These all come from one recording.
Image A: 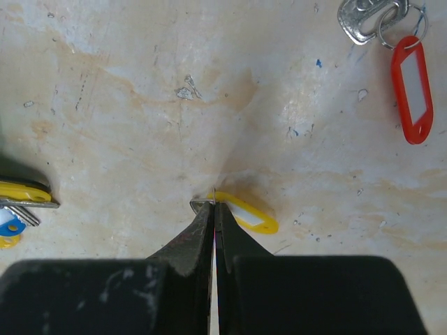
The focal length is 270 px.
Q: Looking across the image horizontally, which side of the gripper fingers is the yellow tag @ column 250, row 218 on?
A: Right.
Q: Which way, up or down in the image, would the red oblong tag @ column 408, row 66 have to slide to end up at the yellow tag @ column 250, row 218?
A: Down.
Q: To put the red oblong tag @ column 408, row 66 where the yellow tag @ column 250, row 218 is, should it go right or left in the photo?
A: Left.
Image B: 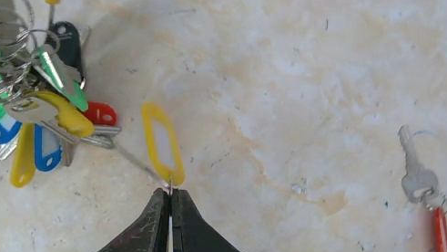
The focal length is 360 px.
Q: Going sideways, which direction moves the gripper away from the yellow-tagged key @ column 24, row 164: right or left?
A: Right.
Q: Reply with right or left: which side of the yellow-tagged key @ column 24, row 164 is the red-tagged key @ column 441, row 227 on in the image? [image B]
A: Right.
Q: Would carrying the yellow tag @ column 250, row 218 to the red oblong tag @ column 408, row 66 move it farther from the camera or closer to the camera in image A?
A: Closer.
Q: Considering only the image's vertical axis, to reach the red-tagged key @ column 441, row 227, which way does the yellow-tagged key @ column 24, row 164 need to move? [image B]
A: Down.
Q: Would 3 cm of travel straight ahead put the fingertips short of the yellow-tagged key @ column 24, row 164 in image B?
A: Yes.
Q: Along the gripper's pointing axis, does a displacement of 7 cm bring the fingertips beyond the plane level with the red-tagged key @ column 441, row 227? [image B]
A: Yes.
